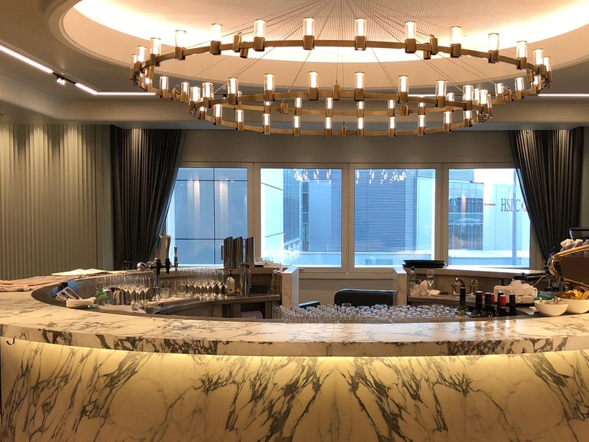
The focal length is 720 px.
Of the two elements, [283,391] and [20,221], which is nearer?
[283,391]

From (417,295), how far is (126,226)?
4.88 metres

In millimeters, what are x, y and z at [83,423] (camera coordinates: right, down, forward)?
(-1093, 1058, 3762)

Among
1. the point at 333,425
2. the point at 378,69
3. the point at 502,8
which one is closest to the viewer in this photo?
the point at 333,425

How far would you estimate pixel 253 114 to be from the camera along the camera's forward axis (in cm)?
947

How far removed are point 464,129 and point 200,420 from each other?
7.91m

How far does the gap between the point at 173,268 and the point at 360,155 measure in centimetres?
424

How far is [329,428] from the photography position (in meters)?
3.33

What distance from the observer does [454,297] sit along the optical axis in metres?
6.88

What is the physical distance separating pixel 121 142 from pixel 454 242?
4980 mm

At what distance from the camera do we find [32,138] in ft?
31.5

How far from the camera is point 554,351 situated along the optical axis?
10.9ft

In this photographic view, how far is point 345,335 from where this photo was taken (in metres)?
3.15

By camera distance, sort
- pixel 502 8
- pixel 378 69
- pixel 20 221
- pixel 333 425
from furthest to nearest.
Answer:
pixel 20 221, pixel 378 69, pixel 502 8, pixel 333 425

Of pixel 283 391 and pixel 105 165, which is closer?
pixel 283 391

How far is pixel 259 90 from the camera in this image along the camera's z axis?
8.50 m

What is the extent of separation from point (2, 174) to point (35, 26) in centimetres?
403

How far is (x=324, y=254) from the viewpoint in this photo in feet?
35.1

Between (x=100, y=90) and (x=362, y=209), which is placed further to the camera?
(x=362, y=209)

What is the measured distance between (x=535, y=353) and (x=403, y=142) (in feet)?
23.7

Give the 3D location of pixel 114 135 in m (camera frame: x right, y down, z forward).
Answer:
(-2.47, -1.17, 10.23)

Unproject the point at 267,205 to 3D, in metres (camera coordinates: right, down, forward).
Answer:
(-0.39, -0.22, 10.70)

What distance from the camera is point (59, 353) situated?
13.0ft
